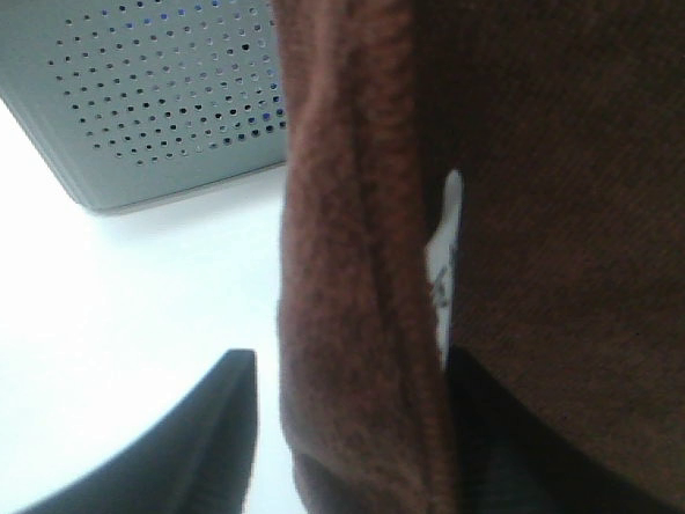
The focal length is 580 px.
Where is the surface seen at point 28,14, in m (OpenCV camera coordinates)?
(-0.148, -0.114, 0.271)

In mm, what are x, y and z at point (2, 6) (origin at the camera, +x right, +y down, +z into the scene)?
(-155, -115, 264)

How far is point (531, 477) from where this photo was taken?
7.9cm

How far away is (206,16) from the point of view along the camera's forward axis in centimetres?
29.8

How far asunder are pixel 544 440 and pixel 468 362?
0.090 feet

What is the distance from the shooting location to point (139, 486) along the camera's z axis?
71 millimetres

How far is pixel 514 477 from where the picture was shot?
8.5cm

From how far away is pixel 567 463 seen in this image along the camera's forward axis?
78 mm

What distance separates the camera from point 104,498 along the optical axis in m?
0.068

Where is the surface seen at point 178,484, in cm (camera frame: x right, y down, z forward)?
(-2.3, 3.1, 8.1)

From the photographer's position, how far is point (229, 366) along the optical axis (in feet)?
0.371

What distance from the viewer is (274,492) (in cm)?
20.3

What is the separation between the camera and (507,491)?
0.088 m
